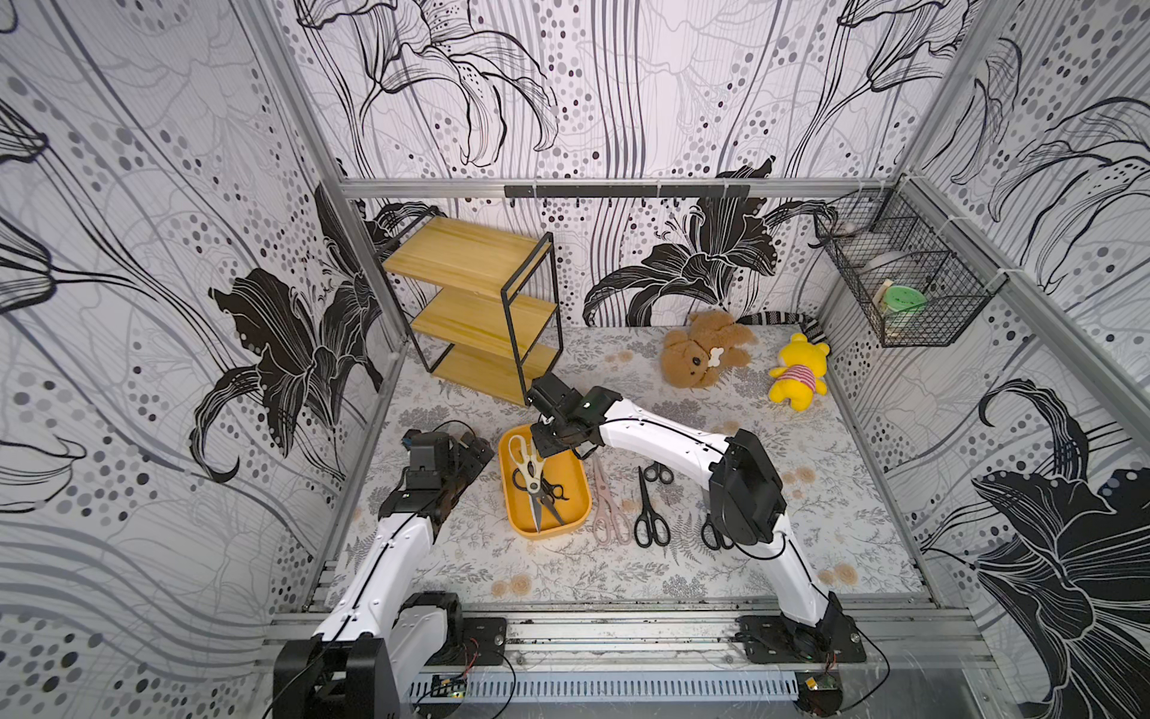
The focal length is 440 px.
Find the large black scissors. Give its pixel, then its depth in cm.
(650, 528), 87.7 cm
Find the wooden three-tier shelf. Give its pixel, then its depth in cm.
(473, 306), 104.4 cm
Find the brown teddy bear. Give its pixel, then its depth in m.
(693, 359), 1.032 m
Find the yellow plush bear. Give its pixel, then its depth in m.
(801, 372), 1.028 m
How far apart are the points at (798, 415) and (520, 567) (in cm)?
72.4
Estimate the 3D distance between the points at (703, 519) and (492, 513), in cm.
43.3
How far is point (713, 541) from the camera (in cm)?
86.0
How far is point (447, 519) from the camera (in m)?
0.623
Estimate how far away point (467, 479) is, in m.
0.767
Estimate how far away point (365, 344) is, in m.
1.091
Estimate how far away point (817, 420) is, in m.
1.039
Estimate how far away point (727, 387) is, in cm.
111.1
